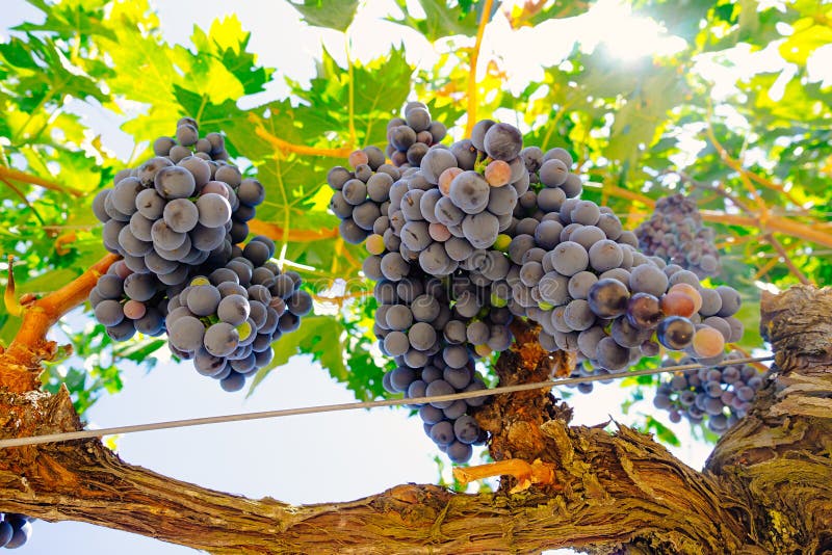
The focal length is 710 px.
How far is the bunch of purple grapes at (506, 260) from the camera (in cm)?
34.1
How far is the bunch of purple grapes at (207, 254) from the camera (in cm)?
34.3
